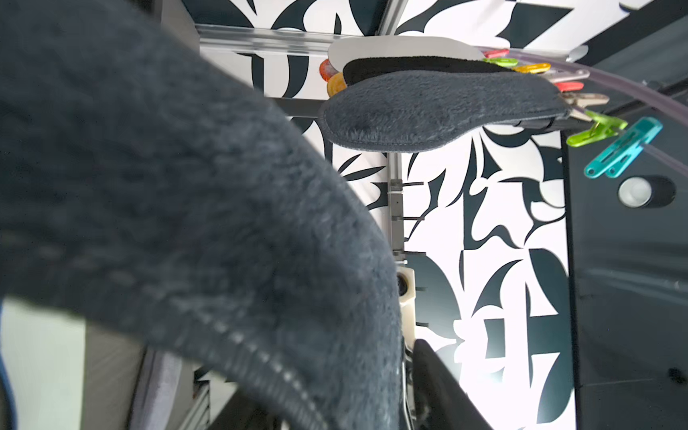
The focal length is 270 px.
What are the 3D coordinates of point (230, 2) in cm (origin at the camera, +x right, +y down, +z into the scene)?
(-22.9, -40.3, 52.7)

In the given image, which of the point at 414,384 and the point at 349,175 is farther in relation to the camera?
the point at 349,175

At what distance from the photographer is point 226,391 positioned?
2.052 feet

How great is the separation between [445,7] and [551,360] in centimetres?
85.7

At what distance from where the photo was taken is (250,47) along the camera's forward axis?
0.624 metres

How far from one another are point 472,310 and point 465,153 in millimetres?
383

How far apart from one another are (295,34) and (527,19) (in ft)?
1.717

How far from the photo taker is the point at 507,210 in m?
0.719

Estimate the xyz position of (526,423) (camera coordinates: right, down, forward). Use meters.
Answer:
(0.470, 0.502, 0.713)

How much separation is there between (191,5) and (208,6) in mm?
32

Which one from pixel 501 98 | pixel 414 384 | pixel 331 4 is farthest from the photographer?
pixel 331 4

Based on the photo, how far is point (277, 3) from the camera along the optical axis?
53.1 cm

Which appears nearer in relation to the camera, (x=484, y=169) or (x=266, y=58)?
(x=266, y=58)

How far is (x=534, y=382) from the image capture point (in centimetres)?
71.9

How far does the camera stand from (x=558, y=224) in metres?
0.741

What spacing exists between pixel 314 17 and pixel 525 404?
3.367 feet

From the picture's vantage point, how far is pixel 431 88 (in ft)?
0.698

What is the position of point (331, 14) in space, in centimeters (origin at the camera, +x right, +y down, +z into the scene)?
(-2.7, -40.6, 56.3)

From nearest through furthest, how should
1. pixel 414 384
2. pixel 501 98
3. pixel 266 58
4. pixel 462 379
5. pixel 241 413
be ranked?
pixel 241 413 < pixel 414 384 < pixel 501 98 < pixel 266 58 < pixel 462 379

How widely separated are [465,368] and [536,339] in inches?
8.30

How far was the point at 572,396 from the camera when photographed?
73.2 centimetres

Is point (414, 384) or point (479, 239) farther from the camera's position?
point (479, 239)

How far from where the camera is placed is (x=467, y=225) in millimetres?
703
